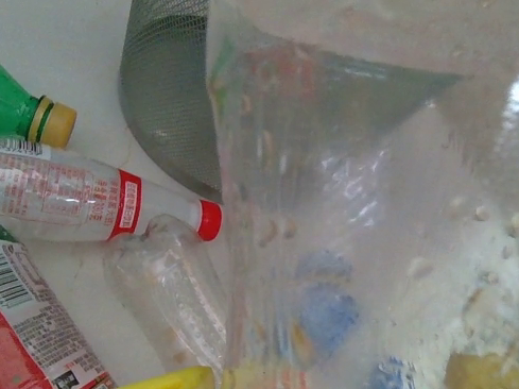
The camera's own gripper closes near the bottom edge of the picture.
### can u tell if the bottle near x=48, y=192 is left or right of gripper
left

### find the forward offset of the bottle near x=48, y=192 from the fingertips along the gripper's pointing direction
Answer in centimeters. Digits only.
14.2

